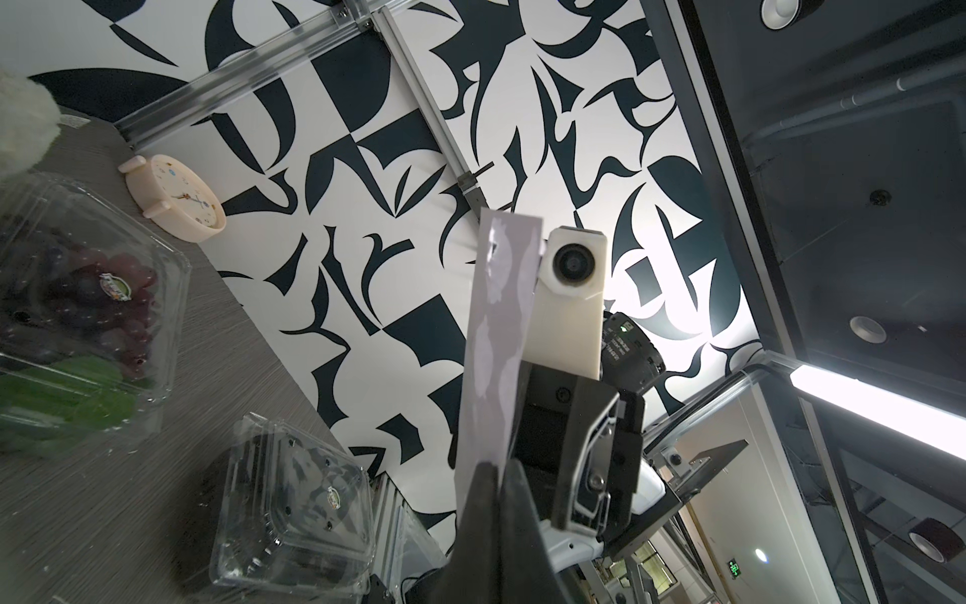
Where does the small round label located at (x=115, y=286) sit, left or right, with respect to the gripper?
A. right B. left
B
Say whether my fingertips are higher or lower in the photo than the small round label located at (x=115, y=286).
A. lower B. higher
A
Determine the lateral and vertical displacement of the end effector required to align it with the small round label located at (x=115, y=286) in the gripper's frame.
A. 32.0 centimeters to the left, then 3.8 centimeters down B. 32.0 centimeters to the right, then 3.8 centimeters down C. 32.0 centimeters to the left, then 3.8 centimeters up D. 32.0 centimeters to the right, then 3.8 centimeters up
A
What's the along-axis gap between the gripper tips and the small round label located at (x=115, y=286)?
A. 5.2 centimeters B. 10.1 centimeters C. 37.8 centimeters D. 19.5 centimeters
D
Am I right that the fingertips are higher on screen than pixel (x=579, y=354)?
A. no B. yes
A
